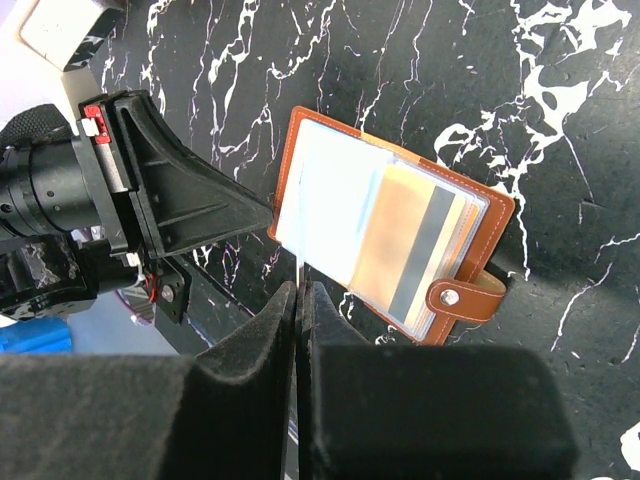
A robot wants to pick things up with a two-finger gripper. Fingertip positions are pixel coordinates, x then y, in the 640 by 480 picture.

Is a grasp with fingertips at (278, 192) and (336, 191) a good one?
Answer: Yes

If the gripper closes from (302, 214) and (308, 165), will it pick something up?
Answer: No

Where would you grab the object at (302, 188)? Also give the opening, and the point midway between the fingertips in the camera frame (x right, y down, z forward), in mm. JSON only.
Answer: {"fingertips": [[292, 188], [320, 194]], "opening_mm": 26, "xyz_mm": [-10, -36, 273]}

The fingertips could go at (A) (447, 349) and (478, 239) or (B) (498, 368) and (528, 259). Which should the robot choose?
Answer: A

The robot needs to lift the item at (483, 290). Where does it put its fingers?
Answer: [[447, 328], [479, 261]]

